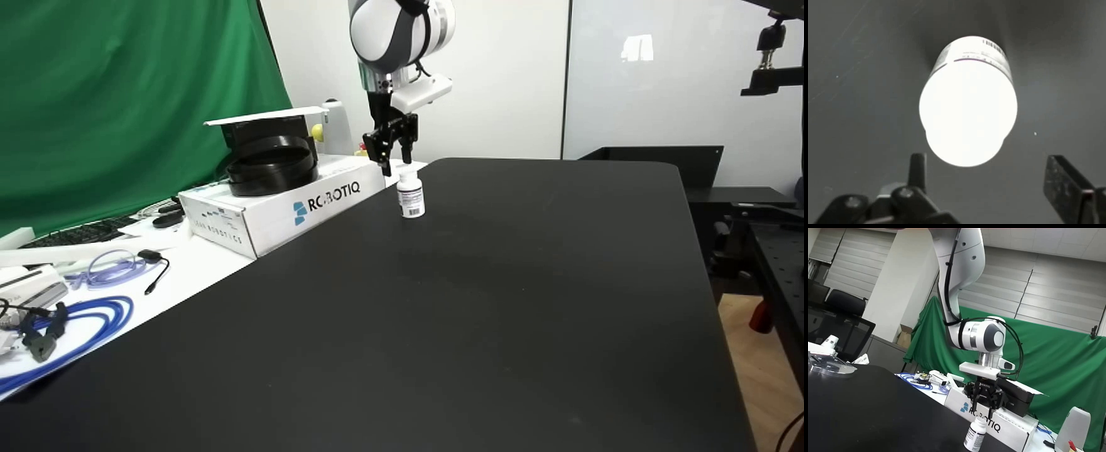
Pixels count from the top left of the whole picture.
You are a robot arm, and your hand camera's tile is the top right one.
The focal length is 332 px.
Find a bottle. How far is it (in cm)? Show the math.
Location: (969, 99)
Edges: (927, 81), (1014, 123)
Apparent size = √((1014 - 927)² + (123 - 81)²) = 97 px
Real size ≈ 5.3 cm
Depth = focal length × real size / apparent size = 332 × 5.3 / 97 = 18.1 cm
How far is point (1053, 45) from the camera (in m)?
0.236
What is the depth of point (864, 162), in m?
0.310
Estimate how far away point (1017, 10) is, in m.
0.228
